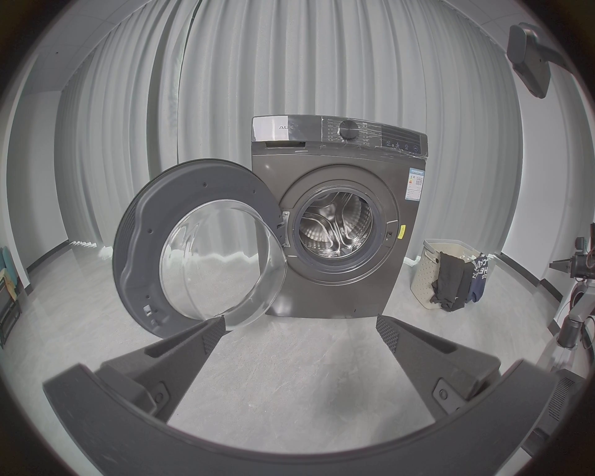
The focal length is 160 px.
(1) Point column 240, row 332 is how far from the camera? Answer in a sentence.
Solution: From the viewpoint of this photo, point column 240, row 332 is 0.661 m away.
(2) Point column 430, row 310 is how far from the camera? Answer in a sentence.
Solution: From the viewpoint of this photo, point column 430, row 310 is 0.730 m away.
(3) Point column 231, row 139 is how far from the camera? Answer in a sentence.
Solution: From the viewpoint of this photo, point column 231, row 139 is 0.901 m away.
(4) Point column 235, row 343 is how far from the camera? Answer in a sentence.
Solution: From the viewpoint of this photo, point column 235, row 343 is 0.601 m away.
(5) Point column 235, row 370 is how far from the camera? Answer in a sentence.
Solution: From the viewpoint of this photo, point column 235, row 370 is 0.492 m away.
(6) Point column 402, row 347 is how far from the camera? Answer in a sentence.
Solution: From the viewpoint of this photo, point column 402, row 347 is 0.068 m away.
